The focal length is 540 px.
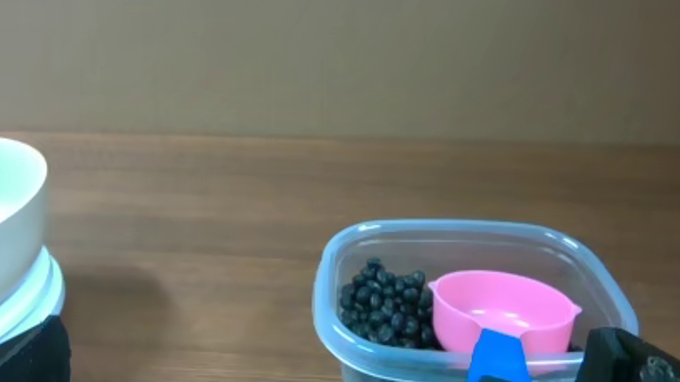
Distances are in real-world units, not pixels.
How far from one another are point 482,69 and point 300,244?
11.77 inches

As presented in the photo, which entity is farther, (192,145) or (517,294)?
(192,145)

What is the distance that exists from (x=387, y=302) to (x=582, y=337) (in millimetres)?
111

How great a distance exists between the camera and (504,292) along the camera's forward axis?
0.327 metres

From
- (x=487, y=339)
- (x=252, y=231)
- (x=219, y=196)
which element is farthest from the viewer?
(x=219, y=196)

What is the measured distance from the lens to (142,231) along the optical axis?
460 millimetres

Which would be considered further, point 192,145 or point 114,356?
point 192,145

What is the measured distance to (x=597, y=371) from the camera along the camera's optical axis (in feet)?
0.315

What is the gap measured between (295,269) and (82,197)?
0.760 ft

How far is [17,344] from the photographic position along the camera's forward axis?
82 mm

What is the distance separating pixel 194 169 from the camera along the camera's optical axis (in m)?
0.560

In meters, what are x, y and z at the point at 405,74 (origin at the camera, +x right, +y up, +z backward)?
(0.073, 0.131, -0.598)

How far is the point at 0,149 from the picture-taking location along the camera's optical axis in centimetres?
36.8

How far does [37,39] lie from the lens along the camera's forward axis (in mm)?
588

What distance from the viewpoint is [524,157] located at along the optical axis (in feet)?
1.966

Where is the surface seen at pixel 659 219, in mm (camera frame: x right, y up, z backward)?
(289, -25, -494)

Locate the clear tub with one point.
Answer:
(364,357)

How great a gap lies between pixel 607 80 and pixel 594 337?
578mm
